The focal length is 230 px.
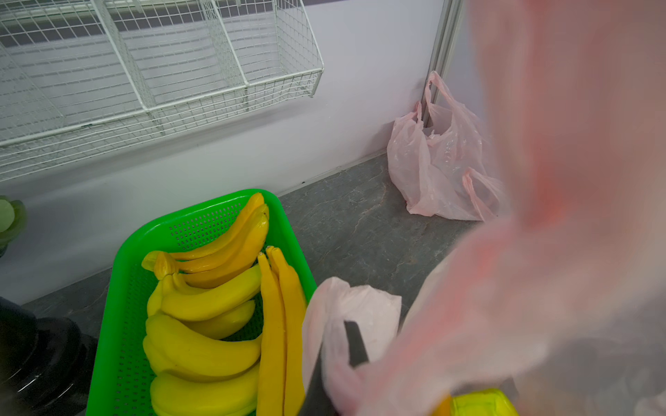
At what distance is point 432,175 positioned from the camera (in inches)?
19.67

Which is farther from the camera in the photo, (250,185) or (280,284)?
(250,185)

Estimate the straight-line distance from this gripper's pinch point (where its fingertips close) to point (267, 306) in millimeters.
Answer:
256

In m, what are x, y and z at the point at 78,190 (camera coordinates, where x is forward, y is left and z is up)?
(0.399, 0.441, 0.024)

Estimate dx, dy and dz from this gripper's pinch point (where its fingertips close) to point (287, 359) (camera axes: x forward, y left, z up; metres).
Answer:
(0.175, 0.056, -0.117)

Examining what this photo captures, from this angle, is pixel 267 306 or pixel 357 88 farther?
pixel 357 88

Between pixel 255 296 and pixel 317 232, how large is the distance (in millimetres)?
176

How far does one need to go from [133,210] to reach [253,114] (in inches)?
11.69

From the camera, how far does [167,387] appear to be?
0.263m

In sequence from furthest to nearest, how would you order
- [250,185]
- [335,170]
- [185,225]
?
[335,170]
[250,185]
[185,225]

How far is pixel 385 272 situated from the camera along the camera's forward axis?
453 millimetres

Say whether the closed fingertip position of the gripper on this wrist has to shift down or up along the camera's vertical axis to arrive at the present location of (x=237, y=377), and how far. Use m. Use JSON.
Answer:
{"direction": "down", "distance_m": 0.146}

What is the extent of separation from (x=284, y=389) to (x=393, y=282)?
256 mm

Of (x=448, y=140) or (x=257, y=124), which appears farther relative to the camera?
(x=448, y=140)

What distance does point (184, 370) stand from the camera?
27.4 cm

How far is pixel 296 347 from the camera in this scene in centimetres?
27.8

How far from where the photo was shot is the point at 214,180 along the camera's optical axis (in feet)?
1.689

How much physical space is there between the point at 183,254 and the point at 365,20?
56.9 cm

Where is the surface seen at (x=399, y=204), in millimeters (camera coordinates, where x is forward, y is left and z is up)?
(572, -156, 1)

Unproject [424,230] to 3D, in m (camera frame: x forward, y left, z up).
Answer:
(0.520, -0.197, -0.053)

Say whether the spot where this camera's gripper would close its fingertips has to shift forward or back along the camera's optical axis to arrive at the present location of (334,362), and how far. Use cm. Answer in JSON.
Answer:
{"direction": "back", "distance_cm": 2.2}

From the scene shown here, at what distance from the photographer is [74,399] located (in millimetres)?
308

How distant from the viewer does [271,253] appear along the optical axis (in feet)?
1.039

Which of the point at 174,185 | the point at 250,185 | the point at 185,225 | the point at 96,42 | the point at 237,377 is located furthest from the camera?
the point at 250,185

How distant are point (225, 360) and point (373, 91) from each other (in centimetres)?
60.4

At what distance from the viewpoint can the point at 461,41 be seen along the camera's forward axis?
1.958ft

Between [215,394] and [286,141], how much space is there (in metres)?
0.452
